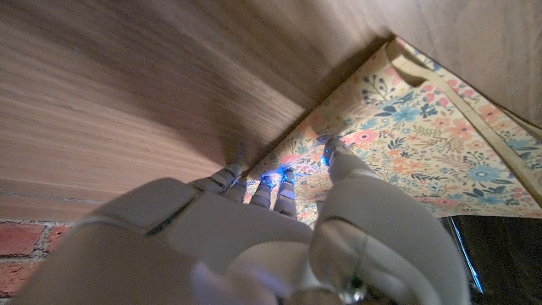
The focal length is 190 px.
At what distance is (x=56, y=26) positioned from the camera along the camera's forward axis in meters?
0.069

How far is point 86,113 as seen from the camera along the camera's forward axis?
0.101 metres

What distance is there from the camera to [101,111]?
10.1 centimetres

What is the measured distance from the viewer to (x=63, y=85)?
8.7 centimetres

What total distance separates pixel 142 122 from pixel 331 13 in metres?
0.111

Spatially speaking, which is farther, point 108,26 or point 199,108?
point 199,108

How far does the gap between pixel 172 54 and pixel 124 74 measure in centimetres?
2.6

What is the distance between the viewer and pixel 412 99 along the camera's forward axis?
0.326ft

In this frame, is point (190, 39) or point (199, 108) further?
point (199, 108)

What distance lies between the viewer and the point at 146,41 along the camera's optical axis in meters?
0.075

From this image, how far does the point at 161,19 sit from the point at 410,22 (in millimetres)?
99

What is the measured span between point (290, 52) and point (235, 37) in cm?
2.5

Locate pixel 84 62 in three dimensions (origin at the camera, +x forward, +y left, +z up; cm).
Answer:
(8.0, 8.1, 3.8)

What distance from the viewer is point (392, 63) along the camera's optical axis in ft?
0.270

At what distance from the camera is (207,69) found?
88 millimetres

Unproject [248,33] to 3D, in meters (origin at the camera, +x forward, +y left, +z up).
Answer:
(0.077, 0.011, 0.047)
